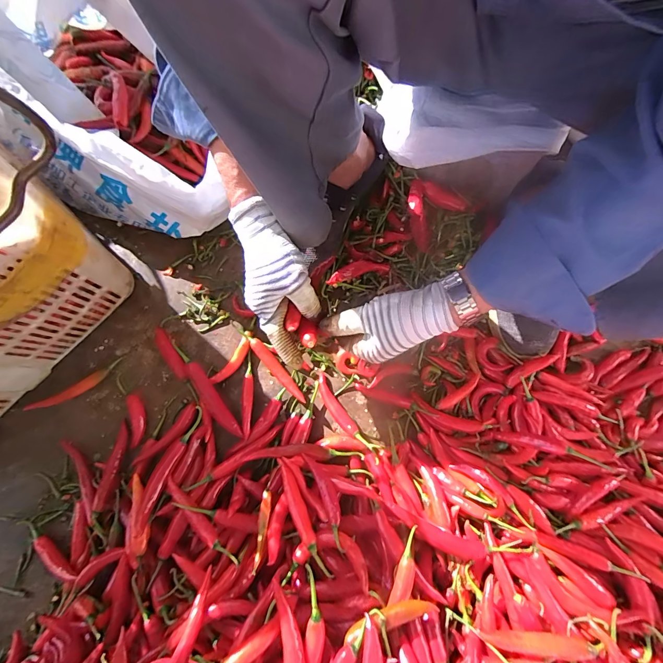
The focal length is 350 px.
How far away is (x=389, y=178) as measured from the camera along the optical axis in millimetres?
506

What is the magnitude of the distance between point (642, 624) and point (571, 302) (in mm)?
365

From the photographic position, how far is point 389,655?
329 millimetres

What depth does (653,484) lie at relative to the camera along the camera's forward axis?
44.7 cm

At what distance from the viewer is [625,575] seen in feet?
1.292

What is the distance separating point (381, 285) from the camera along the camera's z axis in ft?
1.761

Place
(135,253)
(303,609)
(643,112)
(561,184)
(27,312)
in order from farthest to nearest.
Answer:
(135,253) → (27,312) → (303,609) → (561,184) → (643,112)

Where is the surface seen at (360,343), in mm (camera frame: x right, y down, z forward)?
(32, 13, 388)

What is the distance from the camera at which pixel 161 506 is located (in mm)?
441

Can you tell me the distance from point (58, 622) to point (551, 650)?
532 millimetres

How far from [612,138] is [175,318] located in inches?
21.55

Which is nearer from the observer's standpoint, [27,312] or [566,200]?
[566,200]

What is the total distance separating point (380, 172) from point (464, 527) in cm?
47.9

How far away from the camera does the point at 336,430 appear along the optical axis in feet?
1.656

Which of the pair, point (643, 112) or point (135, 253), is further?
point (135, 253)

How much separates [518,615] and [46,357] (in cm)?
65.4

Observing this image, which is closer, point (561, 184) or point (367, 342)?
point (561, 184)

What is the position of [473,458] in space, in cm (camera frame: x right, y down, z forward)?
(18.6, 16.6, 46.1)

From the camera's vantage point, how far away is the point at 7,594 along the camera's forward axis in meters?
0.470

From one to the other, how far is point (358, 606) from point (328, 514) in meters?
0.092

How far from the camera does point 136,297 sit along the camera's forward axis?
21.62 inches

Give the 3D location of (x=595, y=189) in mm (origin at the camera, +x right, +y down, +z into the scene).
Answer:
(201, -109, 269)

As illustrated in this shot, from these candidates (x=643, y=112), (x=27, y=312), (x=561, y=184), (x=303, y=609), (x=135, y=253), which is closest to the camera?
(x=643, y=112)
